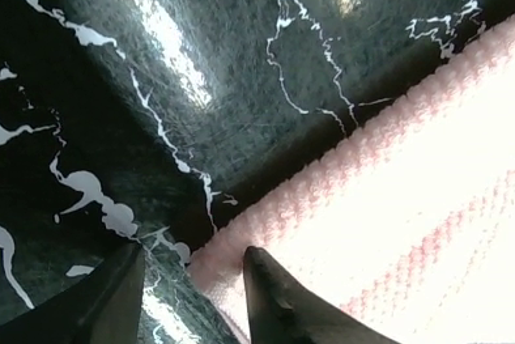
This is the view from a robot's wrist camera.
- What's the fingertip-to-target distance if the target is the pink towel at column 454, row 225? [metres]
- The gap is 0.112 metres.
